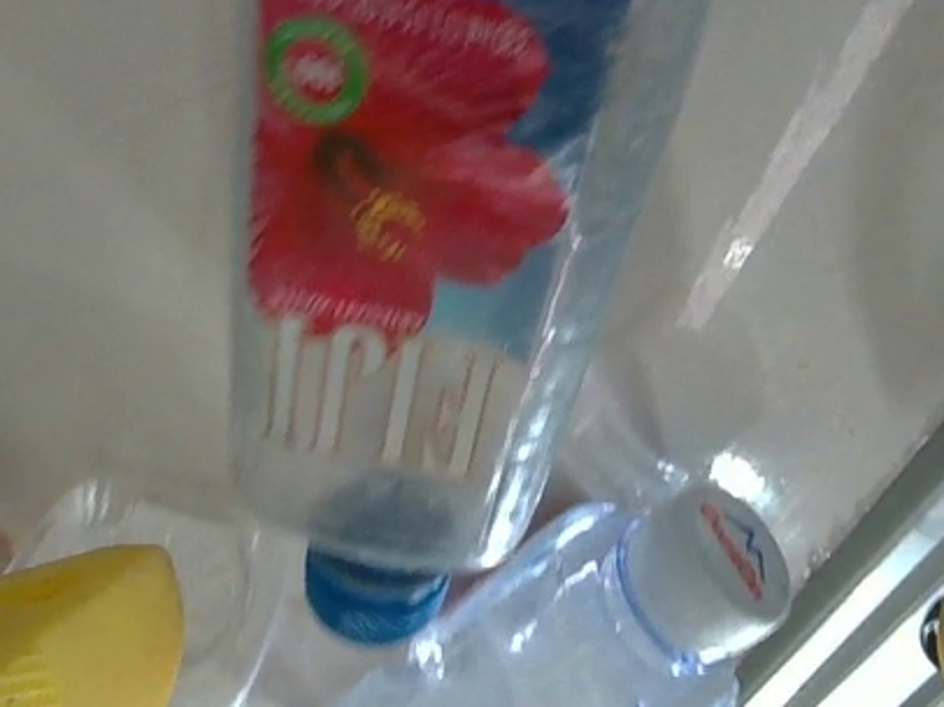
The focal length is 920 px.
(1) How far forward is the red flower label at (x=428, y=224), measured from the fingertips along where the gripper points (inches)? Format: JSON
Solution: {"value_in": 1.5}
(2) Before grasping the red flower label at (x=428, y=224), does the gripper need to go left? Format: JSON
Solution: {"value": true}
